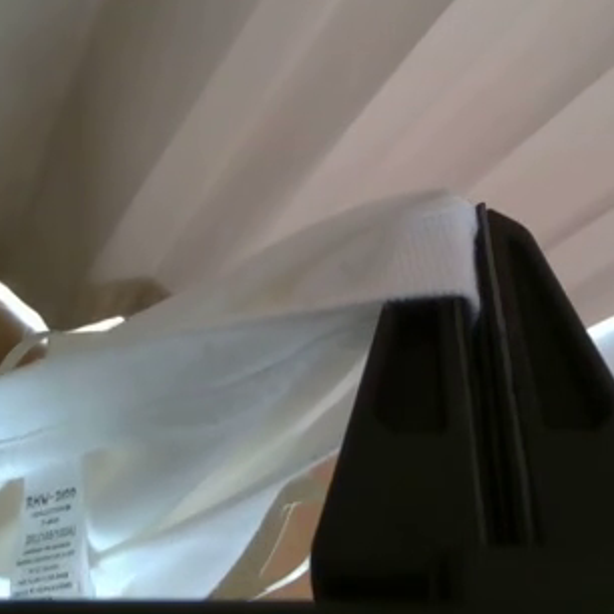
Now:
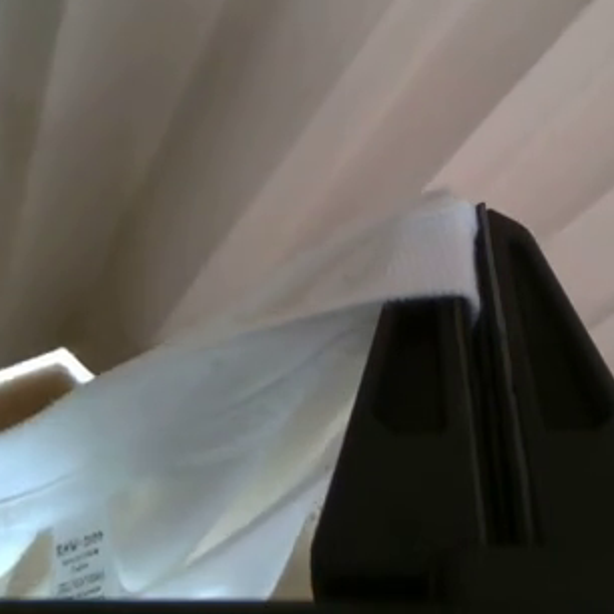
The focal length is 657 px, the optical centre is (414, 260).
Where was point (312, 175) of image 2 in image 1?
[247, 94]
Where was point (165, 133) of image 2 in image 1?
[85, 46]
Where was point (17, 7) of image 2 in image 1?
out of view
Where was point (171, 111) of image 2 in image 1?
[89, 21]
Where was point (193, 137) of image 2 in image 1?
[116, 50]
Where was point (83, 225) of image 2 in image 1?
[2, 148]
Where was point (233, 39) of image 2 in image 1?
out of view
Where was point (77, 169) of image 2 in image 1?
out of view
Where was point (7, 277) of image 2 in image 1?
out of view
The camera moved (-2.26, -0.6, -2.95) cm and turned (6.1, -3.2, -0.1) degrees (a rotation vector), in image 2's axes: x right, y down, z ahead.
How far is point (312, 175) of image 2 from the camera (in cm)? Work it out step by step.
In image 1: (247, 94)
Lens distortion: small
Corrected for the turn = (247, 94) rotated by (-6.1, 3.2, 0.1) degrees = (289, 168)
Disparity in x = 289 - 312 = -23 px
Pixels from centre = 289 - 414 = -125 px
Depth = (focal length * move right - pixels from centre * move ahead) / disparity = (657 * (-2.26) - (-125) * (-2.95)) / (-23) = (-1484.82 - 368.75) / (-23) = -1853.57 / (-23) = 80.6 cm
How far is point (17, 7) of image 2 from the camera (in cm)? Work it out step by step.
In image 1: out of view, so can't triangulate
Depth ≈ 59.8 cm
